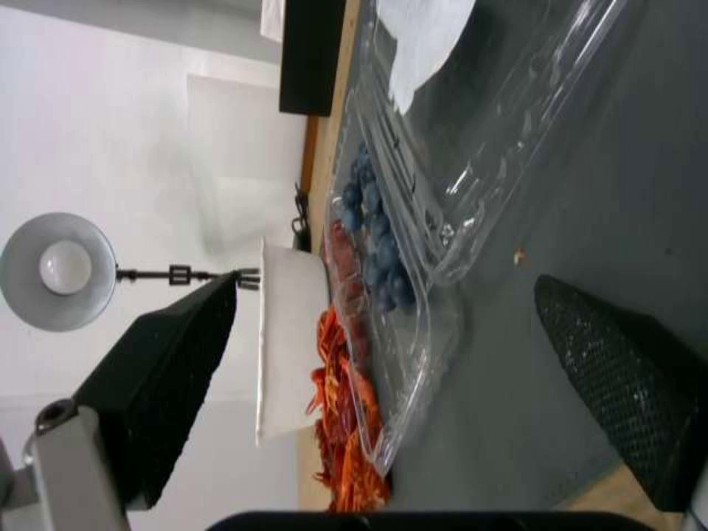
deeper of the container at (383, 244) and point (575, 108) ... the container at (383, 244)
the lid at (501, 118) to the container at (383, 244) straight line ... 9.1 cm
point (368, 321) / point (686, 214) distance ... 23.7 cm
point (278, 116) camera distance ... 68.7 cm
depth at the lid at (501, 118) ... 14.9 cm
